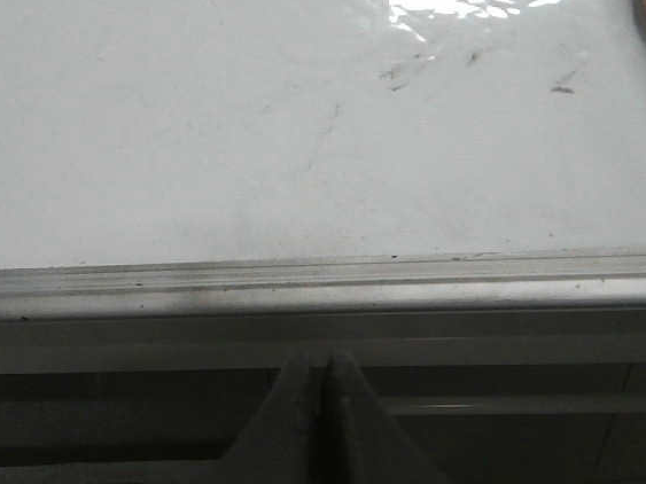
What's the camera's distance to the grey ledge at 318,289? [millimeters]
Approximately 214 millimeters.
What's the camera's distance to the point at 578,125? [millimeters]
Approximately 214 millimeters.
What's the camera's distance to the point at 336,49? [millimeters]
Approximately 224 millimeters.
What's the camera's distance to the point at 213,229? [millimeters]
Approximately 222 millimeters.
